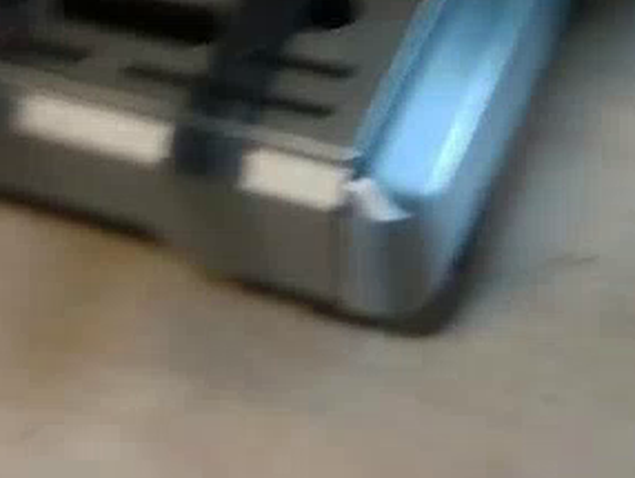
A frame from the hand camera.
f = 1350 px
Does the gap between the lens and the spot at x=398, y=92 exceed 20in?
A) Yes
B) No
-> B)
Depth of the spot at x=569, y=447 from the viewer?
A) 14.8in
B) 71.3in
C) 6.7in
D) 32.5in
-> A)
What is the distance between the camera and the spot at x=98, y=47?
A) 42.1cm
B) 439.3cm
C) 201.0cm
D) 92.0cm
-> A)
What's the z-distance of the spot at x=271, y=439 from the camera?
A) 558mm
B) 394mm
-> B)
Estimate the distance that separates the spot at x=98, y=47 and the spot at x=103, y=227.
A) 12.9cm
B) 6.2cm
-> B)
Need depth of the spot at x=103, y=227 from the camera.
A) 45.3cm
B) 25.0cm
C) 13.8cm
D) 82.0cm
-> A)
